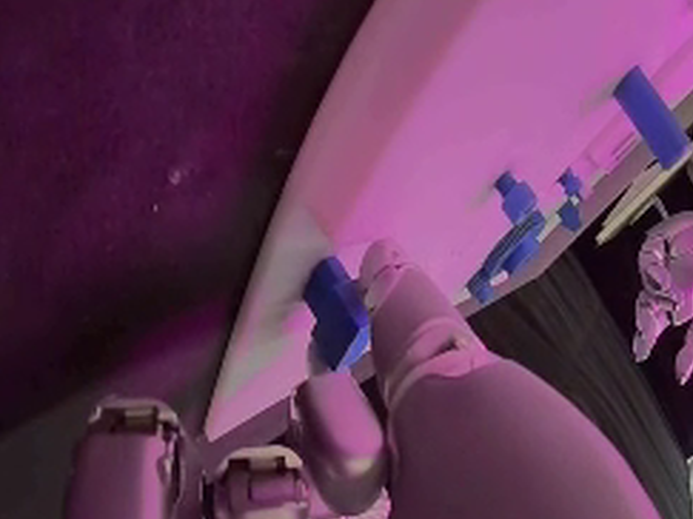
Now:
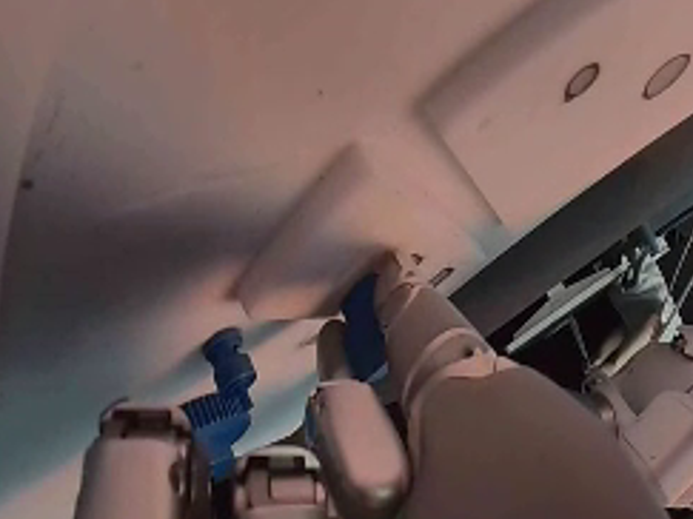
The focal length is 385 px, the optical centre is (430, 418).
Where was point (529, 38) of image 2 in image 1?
[689, 50]
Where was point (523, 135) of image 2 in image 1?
[680, 78]
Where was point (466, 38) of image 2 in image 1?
[673, 54]
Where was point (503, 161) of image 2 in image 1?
[671, 88]
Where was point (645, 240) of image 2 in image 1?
out of view
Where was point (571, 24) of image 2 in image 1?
out of view
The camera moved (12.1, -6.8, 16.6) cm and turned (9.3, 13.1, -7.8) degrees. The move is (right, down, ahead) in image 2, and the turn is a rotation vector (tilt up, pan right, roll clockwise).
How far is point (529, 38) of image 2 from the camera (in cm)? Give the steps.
Match in image 1: (689, 50)
Lens distortion: too large to triangulate
Estimated depth ≈ 7.0 cm
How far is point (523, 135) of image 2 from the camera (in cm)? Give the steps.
Match in image 1: (680, 78)
Lens distortion: too large to triangulate
Estimated depth ≈ 10.2 cm
